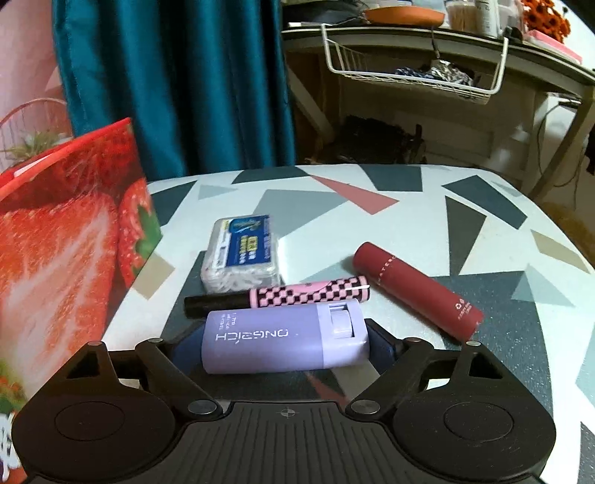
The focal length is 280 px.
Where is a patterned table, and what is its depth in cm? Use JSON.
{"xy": [483, 209], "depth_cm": 28.0}
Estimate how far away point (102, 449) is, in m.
0.037
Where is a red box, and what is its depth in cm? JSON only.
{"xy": [67, 242], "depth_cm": 14.2}
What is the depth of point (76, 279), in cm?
15.1
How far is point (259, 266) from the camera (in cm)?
18.8
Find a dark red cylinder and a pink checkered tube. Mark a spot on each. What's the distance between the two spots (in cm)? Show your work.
Dark red cylinder: at (417, 289), depth: about 16.8 cm
Pink checkered tube: at (298, 293), depth: about 17.6 cm
Difference across the image: about 7.8 cm
Depth difference = 17.6 - 16.8 = 0.8 cm
Distance = sqrt(difference across the image^2 + depth difference^2) = sqrt(7.8^2 + 0.8^2) = 7.8 cm
